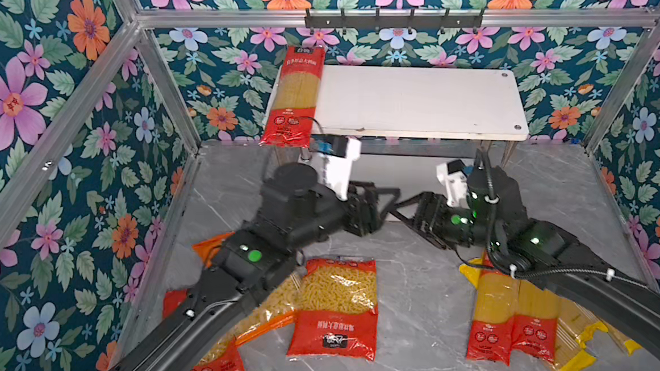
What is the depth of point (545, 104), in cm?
116.1
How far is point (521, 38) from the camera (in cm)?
101.3
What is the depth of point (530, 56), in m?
1.053
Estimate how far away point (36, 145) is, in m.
0.690
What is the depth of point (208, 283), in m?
0.479
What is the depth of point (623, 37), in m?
0.999
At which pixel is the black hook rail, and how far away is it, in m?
(343, 23), 0.938 m
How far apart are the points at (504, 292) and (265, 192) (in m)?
0.610
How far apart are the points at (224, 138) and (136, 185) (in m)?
0.313
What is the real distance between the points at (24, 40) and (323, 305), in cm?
70.6
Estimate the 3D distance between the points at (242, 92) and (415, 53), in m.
0.476
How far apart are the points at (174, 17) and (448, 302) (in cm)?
89.2
